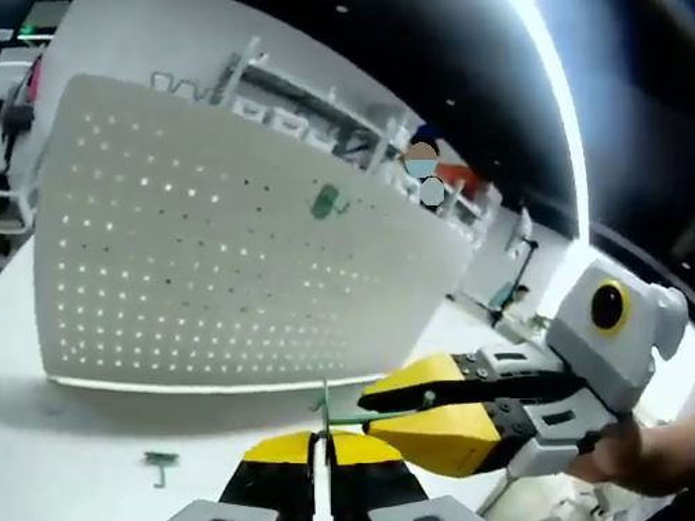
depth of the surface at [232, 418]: 0.350 meters.
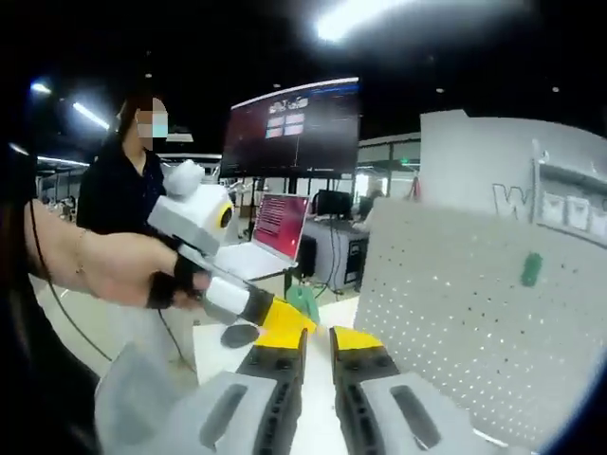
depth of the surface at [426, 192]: 2.482 meters.
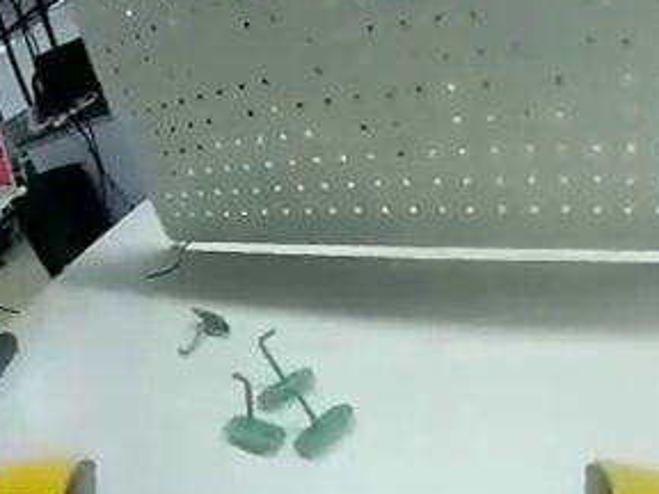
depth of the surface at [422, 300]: 0.382 meters.
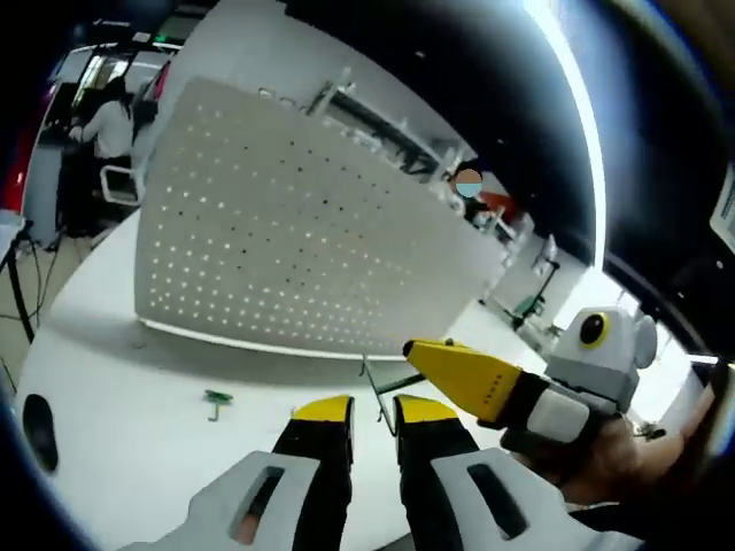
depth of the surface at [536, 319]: 3.467 meters.
